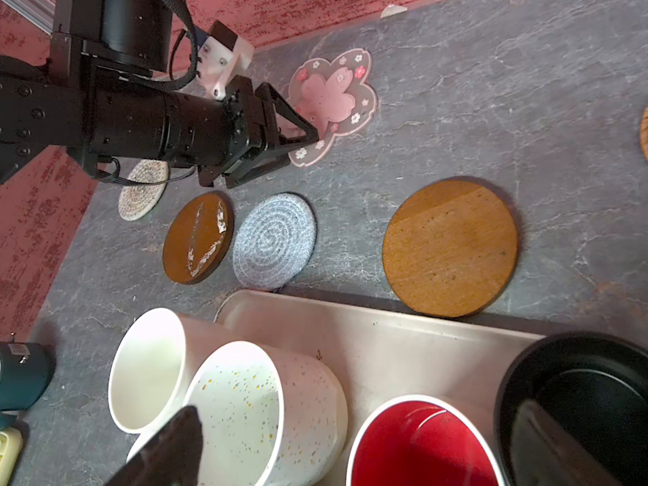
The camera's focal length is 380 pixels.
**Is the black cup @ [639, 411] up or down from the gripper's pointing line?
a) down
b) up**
a

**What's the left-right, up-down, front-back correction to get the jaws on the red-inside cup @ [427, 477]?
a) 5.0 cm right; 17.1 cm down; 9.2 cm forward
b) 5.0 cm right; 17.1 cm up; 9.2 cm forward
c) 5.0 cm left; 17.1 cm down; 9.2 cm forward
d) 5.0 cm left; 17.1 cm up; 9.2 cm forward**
a

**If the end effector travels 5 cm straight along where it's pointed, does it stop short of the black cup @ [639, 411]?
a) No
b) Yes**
b

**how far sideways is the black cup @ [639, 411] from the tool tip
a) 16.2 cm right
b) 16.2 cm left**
a

